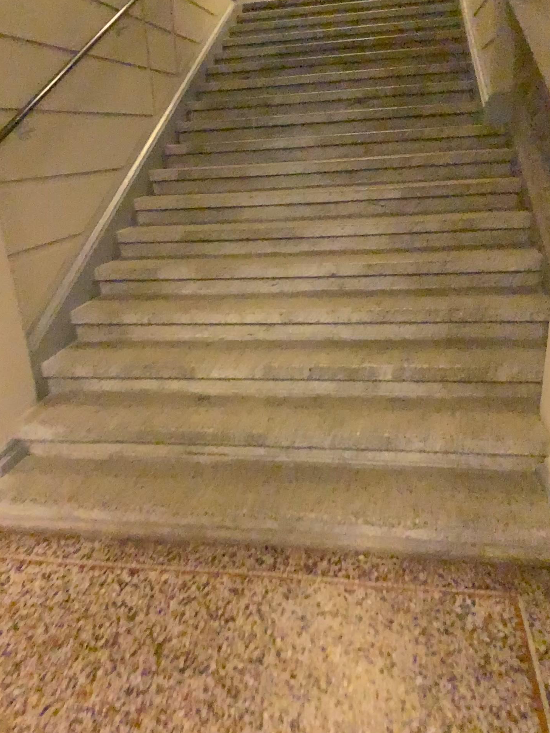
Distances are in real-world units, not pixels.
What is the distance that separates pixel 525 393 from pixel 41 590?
196cm

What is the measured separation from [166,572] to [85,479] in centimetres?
57

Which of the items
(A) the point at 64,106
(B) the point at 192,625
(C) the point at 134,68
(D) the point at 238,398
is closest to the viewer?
(B) the point at 192,625

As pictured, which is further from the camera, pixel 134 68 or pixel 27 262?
pixel 134 68

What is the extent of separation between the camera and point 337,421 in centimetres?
245

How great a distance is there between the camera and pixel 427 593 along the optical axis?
197 centimetres

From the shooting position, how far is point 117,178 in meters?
3.74

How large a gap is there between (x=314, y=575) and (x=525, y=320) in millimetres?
1511

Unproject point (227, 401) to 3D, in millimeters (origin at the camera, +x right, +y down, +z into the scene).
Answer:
(-206, 153, 2652)

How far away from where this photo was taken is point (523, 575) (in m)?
2.01

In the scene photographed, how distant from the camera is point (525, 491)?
2175 millimetres

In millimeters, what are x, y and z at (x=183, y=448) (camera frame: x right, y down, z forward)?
(-377, 338, 2548)

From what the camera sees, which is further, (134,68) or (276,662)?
(134,68)

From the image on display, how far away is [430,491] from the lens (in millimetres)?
2220

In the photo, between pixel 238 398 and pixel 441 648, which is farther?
pixel 238 398

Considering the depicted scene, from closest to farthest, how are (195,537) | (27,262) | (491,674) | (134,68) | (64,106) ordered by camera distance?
(491,674), (195,537), (27,262), (64,106), (134,68)

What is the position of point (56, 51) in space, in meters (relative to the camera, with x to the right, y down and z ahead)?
(-1.10, -1.59, 3.08)

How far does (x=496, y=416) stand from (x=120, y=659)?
5.20 ft

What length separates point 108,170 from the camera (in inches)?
143

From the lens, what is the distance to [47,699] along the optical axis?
1.68m

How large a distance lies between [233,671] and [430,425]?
115cm

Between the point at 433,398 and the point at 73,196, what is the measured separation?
213 centimetres

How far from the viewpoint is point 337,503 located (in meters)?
2.20
